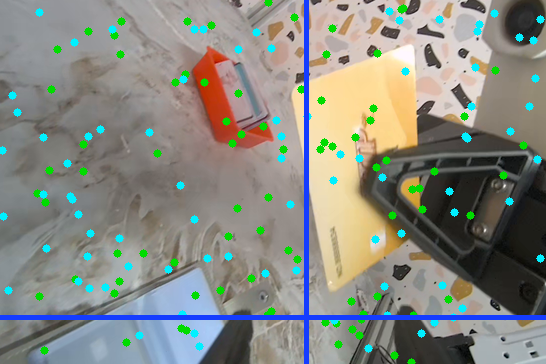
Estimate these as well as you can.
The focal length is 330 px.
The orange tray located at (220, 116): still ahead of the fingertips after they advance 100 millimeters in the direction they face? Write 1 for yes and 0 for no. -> 1
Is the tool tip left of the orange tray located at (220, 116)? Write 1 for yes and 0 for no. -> 0
